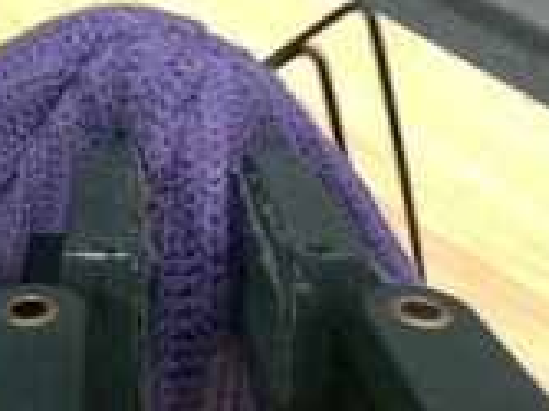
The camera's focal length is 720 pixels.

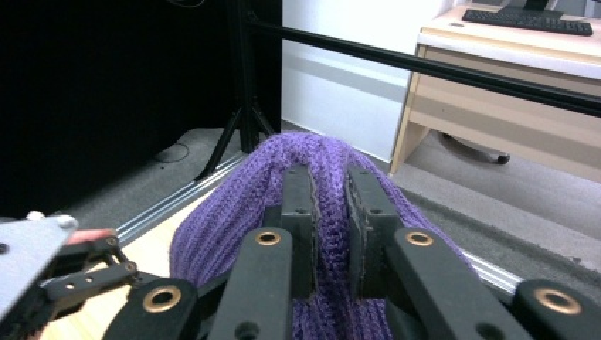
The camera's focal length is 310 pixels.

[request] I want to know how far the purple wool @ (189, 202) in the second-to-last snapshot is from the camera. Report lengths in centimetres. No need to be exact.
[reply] 10
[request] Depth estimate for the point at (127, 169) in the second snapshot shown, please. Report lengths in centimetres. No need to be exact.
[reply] 159
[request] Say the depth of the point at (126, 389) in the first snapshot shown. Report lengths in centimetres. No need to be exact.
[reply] 8
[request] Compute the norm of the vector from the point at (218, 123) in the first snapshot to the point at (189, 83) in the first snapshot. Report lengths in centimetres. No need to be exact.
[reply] 1
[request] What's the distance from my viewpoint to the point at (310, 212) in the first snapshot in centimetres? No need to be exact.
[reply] 9
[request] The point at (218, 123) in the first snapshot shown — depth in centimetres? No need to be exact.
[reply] 11
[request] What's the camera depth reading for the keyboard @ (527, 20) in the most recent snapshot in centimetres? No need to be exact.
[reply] 118
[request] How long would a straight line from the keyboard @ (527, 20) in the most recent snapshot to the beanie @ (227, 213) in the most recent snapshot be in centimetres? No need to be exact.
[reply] 151
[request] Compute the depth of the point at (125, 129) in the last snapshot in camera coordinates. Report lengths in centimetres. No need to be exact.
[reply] 148
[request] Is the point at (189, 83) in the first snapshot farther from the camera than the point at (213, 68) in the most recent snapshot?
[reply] no
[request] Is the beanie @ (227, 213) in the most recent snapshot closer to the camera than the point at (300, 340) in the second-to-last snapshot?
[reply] no
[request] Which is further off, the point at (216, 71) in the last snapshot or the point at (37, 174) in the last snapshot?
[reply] point at (216, 71) in the last snapshot
